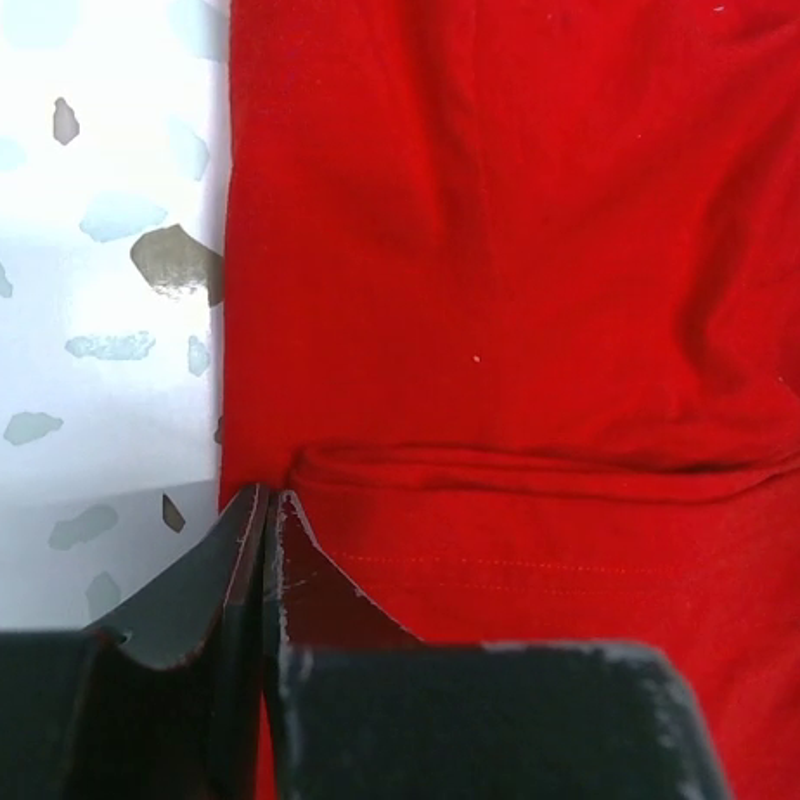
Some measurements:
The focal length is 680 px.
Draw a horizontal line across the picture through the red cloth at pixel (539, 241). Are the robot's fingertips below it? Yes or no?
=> Yes
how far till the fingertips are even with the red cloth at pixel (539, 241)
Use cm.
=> 5.8cm
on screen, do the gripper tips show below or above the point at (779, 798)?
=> Above
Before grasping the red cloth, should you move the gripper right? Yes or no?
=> Yes
